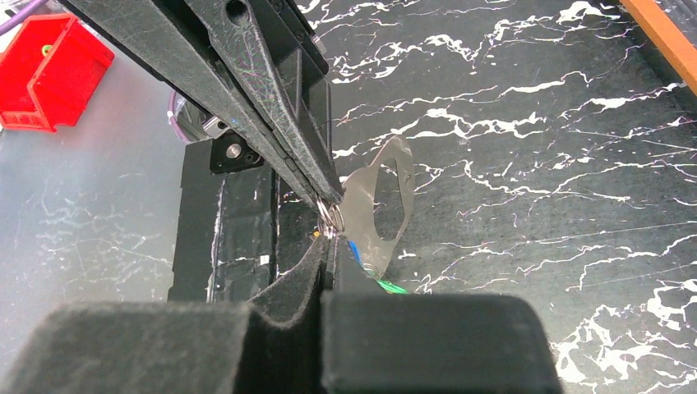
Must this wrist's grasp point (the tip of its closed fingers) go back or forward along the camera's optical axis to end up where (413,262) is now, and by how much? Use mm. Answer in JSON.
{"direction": "forward", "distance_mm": 180}

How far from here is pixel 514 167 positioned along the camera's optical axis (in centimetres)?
33.9

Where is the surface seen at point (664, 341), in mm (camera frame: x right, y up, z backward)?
(230, -103, -258)

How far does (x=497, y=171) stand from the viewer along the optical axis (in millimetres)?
341

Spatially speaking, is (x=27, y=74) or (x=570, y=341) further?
(x=27, y=74)

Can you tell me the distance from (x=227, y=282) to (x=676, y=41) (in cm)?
48.6

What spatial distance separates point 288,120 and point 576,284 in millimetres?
275

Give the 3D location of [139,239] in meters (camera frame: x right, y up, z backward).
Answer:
(-0.253, -0.047, -0.427)

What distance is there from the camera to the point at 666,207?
29.1 centimetres

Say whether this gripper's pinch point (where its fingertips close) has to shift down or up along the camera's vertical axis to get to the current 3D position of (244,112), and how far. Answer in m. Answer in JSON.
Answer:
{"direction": "up", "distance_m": 0.051}

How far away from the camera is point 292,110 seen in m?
0.141

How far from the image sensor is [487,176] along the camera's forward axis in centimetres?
34.2

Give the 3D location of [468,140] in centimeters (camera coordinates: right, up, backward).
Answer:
(12.1, 6.1, -36.3)

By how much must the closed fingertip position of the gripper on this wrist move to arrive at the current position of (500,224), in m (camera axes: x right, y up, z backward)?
(0.144, -0.004, -0.172)

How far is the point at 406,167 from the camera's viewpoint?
367 millimetres

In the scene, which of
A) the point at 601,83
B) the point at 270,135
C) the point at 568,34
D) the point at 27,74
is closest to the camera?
the point at 270,135

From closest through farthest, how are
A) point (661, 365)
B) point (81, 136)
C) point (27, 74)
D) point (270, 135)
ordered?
point (270, 135) < point (661, 365) < point (81, 136) < point (27, 74)

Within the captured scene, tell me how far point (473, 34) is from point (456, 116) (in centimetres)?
11.6

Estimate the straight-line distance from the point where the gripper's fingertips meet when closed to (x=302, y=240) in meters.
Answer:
0.223

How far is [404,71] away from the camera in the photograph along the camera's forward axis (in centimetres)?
42.0

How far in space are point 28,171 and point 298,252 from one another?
48.8 cm

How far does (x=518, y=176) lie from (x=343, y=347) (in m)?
0.344

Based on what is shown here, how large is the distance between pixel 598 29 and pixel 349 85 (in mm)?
274

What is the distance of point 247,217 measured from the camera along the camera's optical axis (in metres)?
0.399

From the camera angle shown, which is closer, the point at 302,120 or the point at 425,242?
the point at 302,120

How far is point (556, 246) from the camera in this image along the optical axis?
302 millimetres

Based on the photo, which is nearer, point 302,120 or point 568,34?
point 302,120
